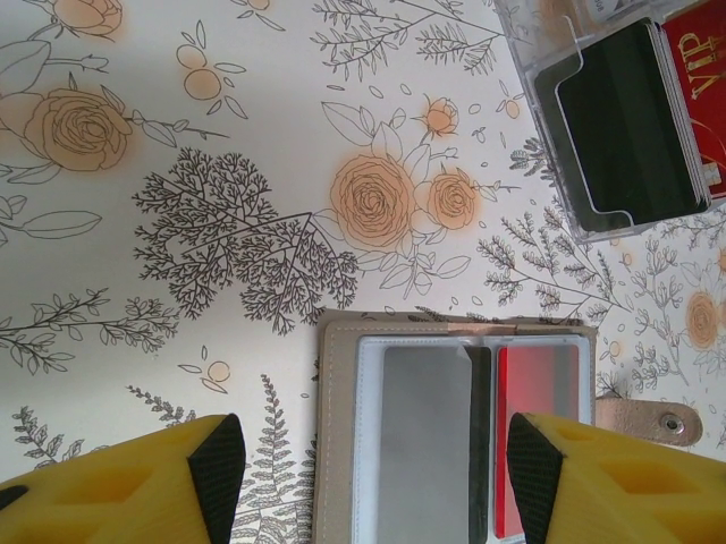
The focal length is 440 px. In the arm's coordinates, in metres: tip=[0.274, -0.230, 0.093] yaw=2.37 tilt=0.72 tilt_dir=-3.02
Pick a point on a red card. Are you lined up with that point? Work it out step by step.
Red card: pixel (524, 388)
Where the gripper would land, going straight down: (270, 383)
Error right in the image ≈ 0.117 m
Error up in the image ≈ -0.012 m
Image right, in the arm's axes = (cos(yaw), sin(yaw)) = (cos(2.37), sin(2.37)) = (-0.717, 0.697)
Image up, in the arm's axes = (-sin(yaw), cos(yaw)) = (-0.697, -0.717)
Move = error right × image right + error up × image up = 0.117 × (-0.717, 0.697) + (-0.012) × (-0.697, -0.717) = (-0.076, 0.090) m
New position = tip + move = (0.274, -0.230) + (-0.076, 0.090) = (0.198, -0.140) m
Distance to move = √((-0.076)² + 0.090²) = 0.118 m
Lined up (within 0.02 m)? 0.118 ≥ 0.02, so no
